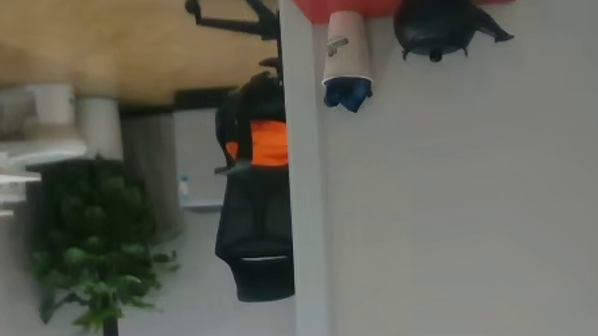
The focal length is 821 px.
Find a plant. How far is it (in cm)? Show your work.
Location: (97, 258)
Opposite edges: (26, 260), (155, 229)
Size in pixels = sqrt((155 - 26)^2 + (260 - 229)^2) = 133 px
True size ≈ 79.2 cm
Depth = focal length * true size / size in pixels = 821 * 79.2 / 133 = 488.9 cm
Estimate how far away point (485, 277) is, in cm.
155.5
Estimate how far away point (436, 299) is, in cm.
159.3
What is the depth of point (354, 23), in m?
1.53
